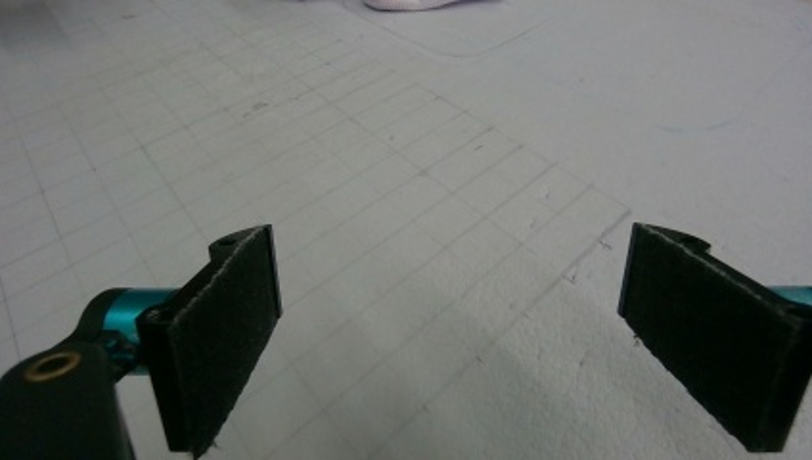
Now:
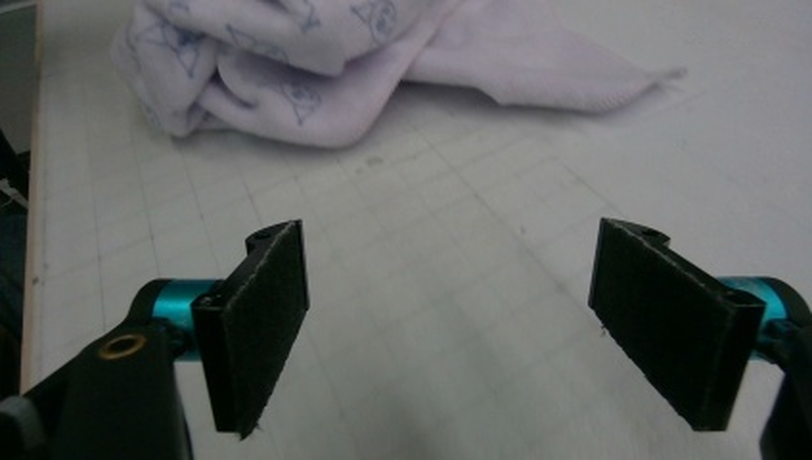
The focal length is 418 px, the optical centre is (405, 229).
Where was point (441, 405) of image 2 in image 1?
[327, 270]
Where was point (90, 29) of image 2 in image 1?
out of view
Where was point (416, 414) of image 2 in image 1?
[306, 280]
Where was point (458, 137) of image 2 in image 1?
[335, 79]
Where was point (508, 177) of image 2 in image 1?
[378, 103]
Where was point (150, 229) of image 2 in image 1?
[41, 187]
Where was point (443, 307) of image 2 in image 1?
[325, 201]
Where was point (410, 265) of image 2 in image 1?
[296, 176]
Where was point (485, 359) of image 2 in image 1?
[363, 231]
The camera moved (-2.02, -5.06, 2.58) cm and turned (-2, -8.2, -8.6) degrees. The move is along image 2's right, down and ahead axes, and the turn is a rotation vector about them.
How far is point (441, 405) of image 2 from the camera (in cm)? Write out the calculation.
Match in image 1: (327, 270)
Lens distortion: small
Corrected for the turn = (327, 270) rotated by (2, 8.2, 8.6) degrees = (384, 247)
Disparity in y = 247 - 405 = -158 px
Pixels from centre = 247 - 229 = 18 px
Depth = (focal length * move down - pixels from centre * move ahead) / disparity = (418 * (-5.06) - 18 * 2.58) / (-158) = (-2115.08 - 46.44) / (-158) = -2161.52 / (-158) = 13.7 cm
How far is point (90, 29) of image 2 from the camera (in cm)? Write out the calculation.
Match in image 1: out of view, so can't triangulate
Depth ~ 33.2 cm
